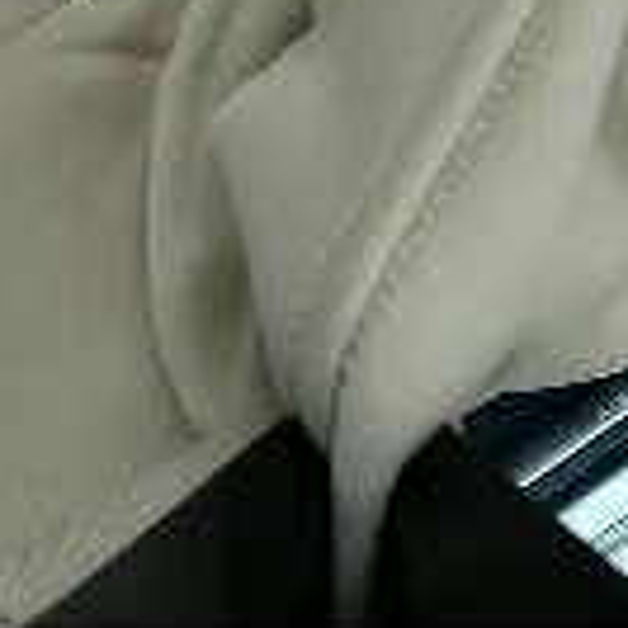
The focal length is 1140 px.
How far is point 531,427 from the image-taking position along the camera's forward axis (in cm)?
36.9

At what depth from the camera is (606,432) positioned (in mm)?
374

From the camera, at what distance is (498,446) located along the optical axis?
36.8 cm

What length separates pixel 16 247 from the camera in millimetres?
310

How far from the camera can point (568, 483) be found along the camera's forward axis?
0.372 m
